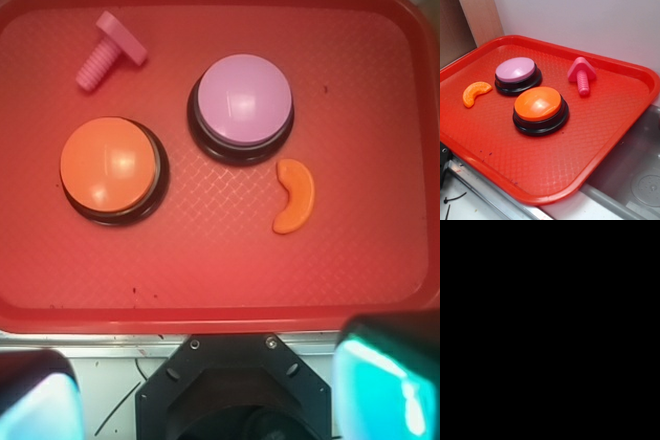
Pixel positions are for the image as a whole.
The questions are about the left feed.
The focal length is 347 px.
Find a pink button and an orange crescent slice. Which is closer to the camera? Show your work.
Pink button: at (243, 105), depth ≈ 25.4 cm
Orange crescent slice: at (293, 196), depth ≈ 28.0 cm
Depths: 25.4 < 28.0
Closer to the camera: pink button
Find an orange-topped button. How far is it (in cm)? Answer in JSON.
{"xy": [111, 168], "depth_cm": 25.2}
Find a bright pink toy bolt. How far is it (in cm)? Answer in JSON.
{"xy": [108, 52], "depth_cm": 27.3}
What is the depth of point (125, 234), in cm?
28.4
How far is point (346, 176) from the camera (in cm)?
29.3
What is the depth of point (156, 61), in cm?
29.1
